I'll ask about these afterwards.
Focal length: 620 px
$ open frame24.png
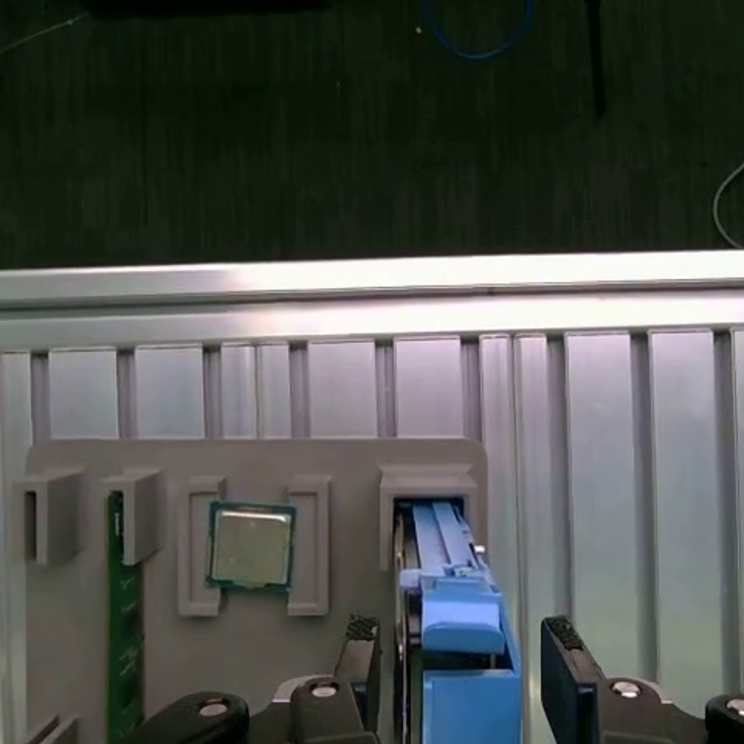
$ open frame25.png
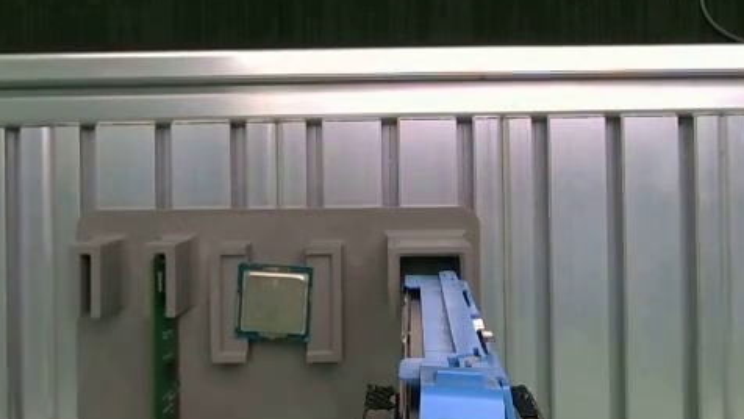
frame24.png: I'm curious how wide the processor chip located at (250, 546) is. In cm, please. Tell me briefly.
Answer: Best guess: 3.5 centimeters.
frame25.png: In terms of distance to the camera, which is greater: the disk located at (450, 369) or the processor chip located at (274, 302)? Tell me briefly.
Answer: Farther: the processor chip
